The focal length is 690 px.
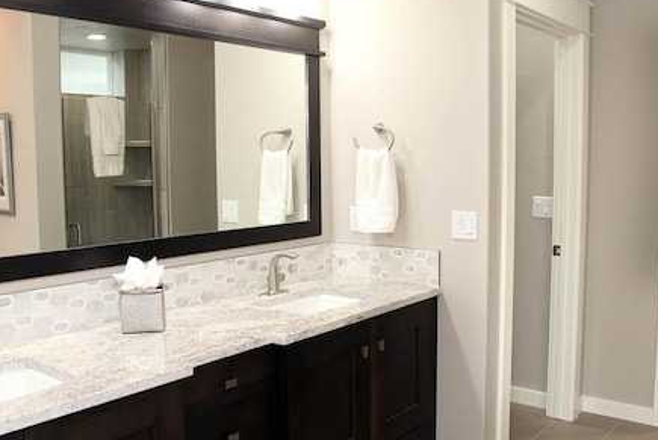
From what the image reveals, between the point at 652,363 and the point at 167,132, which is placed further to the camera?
the point at 652,363

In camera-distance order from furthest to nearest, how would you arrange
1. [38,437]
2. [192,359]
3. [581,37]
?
[581,37] > [192,359] > [38,437]

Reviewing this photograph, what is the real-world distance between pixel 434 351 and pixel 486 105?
1.08 m

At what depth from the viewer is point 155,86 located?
2.54m

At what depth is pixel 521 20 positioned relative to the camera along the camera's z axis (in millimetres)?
3180

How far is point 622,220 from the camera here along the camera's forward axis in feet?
12.2

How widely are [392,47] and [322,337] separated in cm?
138

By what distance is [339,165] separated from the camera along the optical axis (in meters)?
3.29

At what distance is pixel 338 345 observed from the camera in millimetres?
2488

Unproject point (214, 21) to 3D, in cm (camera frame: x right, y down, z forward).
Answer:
(-45, -77, 270)

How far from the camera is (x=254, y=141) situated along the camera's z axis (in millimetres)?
3016

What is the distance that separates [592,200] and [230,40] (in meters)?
2.19

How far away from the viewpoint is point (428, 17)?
2.95m

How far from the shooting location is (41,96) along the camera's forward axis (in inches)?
87.1

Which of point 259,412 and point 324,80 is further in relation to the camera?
point 324,80

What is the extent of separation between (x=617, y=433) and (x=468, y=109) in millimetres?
1990

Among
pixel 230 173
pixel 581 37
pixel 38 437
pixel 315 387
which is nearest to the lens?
pixel 38 437

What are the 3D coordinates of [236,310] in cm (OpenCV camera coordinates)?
(-35, 34, 260)

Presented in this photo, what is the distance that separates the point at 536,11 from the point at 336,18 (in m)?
0.91

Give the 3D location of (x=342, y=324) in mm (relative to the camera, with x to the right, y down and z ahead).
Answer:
(49, 377, 2482)

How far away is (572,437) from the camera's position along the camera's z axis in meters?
3.56

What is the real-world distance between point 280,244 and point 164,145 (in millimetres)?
736
